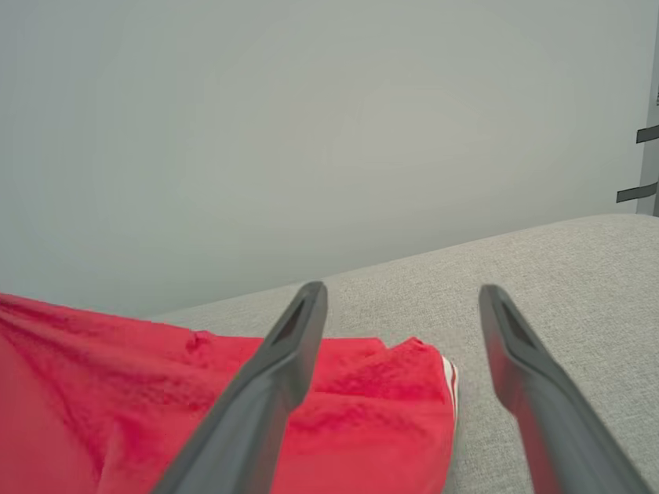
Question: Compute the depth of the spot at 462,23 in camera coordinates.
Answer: ~45.3 centimeters

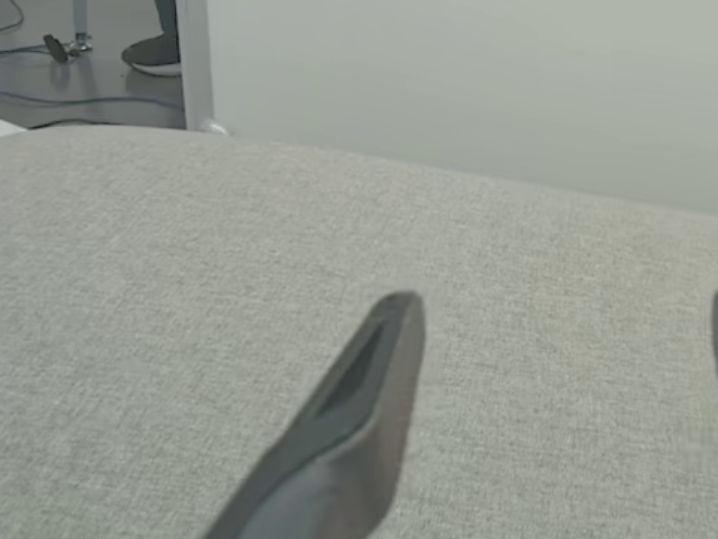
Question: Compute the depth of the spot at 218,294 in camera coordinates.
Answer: ~31.7 centimeters

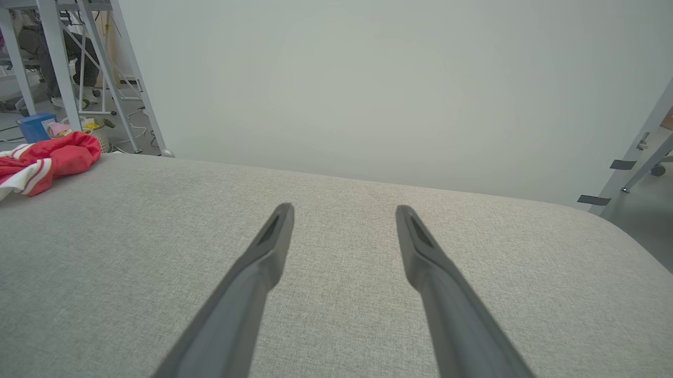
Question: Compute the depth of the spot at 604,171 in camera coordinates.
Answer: ~50.7 centimeters

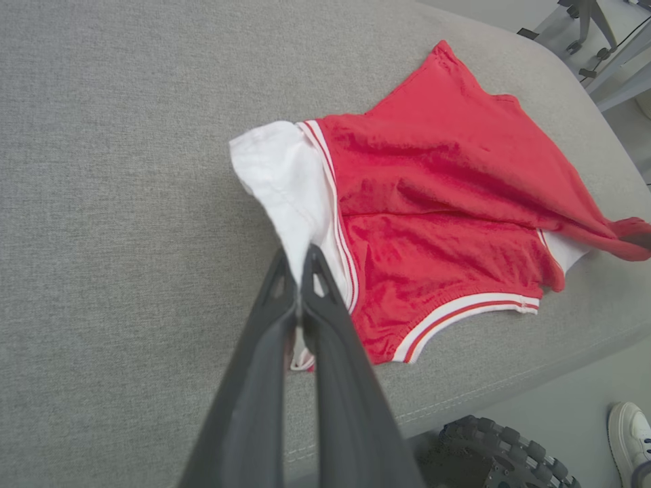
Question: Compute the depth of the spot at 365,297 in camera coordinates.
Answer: ~21.8 centimeters

